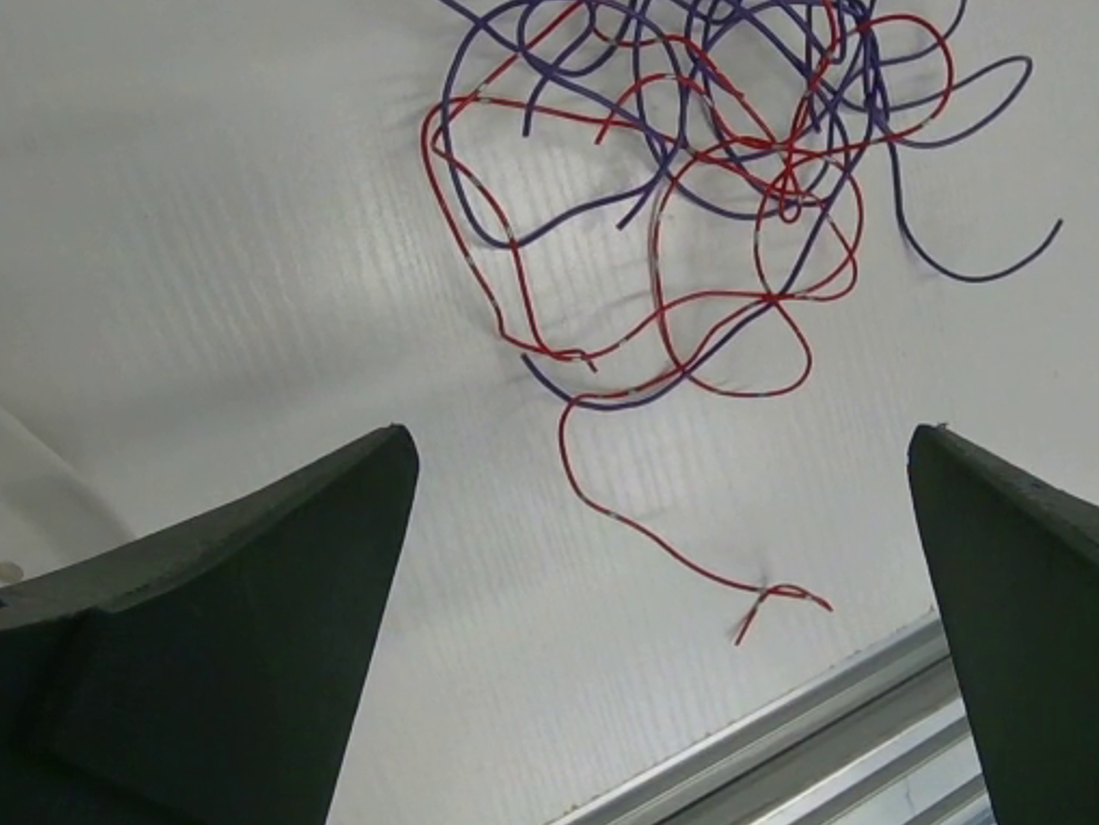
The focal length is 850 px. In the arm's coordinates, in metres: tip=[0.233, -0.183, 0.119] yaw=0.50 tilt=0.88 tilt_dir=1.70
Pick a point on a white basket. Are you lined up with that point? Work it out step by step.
White basket: at (42, 519)
Where the gripper would land if lowered vertically: (514, 378)
Gap right in the image: about -0.117 m
Gap up in the image: about -0.028 m
Image right, in the arm's axes = (cos(yaw), sin(yaw)) = (cos(0.50), sin(0.50)) = (0.878, 0.479)
Image up, in the arm's axes = (-sin(yaw), cos(yaw)) = (-0.479, 0.878)
Move = gap right * image right + gap up * image up = -0.117 * (0.878, 0.479) + (-0.028) * (-0.479, 0.878) = (-0.089, -0.081) m
Goal = tip + move = (0.233, -0.183) + (-0.089, -0.081) = (0.144, -0.264) m
Length of the move = sqrt((-0.089)^2 + (-0.081)^2) = 0.120 m
Lined up (within 0.02 m)? 0.120 >= 0.02, so no
